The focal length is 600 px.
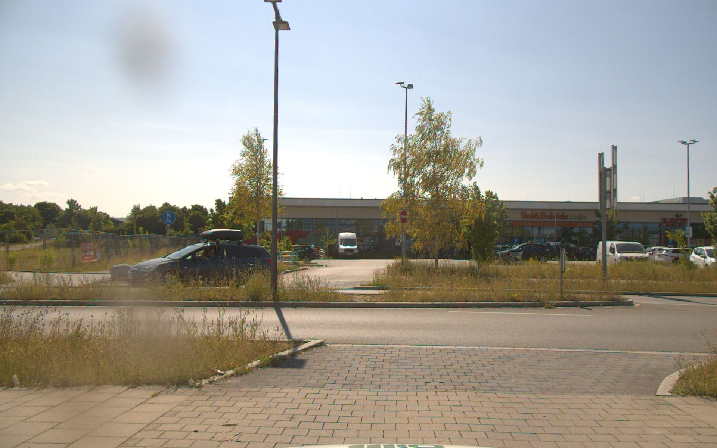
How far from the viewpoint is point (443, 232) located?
28070 mm

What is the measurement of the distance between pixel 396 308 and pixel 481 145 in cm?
1666

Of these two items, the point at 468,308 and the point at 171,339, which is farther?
the point at 468,308

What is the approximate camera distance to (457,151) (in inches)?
1143

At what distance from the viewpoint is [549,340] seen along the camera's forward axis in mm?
9809

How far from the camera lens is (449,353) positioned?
8546mm

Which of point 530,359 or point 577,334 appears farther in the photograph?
point 577,334

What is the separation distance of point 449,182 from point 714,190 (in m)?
15.1

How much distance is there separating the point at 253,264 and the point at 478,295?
5.72 m

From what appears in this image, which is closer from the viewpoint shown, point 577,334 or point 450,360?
point 450,360

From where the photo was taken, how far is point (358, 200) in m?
69.7

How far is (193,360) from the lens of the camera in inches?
277

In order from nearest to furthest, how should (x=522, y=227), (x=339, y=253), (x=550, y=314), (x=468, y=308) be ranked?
(x=550, y=314) < (x=468, y=308) < (x=339, y=253) < (x=522, y=227)

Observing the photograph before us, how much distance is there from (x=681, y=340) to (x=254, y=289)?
350 inches

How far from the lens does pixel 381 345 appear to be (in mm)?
9383

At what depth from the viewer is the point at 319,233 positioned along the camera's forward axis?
73907mm

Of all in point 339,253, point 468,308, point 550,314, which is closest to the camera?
point 550,314

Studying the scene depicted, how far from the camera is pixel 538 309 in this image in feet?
45.0

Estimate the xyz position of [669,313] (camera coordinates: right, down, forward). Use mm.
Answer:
(6706, 1961, 13261)

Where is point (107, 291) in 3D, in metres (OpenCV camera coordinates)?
(-6.13, 1.63, 14.39)

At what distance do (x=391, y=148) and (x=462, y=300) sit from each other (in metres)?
17.0

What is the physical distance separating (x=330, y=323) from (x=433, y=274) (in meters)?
11.6

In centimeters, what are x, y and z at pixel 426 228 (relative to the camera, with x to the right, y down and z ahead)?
(286, 34, 2772)
